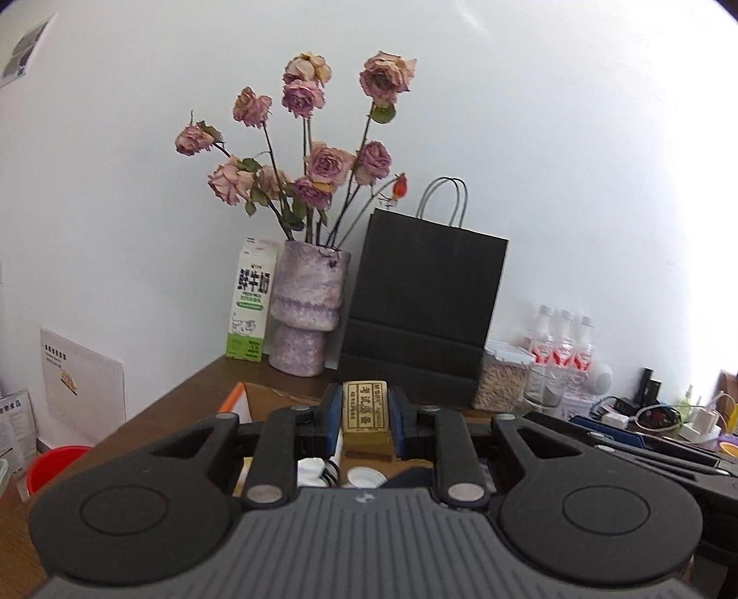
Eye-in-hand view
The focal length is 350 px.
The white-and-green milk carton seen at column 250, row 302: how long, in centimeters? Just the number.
23.7
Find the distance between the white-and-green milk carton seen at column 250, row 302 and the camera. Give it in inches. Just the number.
24.7
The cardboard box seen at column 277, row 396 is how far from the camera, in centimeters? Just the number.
38.1
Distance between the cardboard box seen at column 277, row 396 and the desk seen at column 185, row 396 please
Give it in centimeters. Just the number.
17.2
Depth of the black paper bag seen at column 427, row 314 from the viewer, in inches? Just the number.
24.0
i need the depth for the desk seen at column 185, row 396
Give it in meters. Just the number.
0.439
